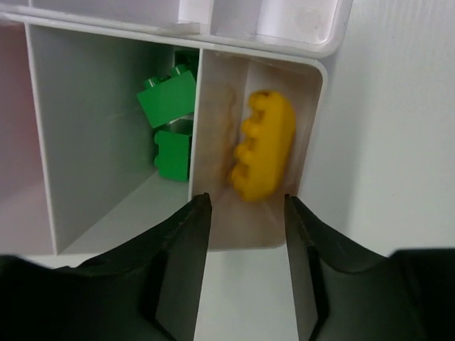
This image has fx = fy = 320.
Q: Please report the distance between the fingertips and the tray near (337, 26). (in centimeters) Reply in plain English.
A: Estimated at 11.7cm.
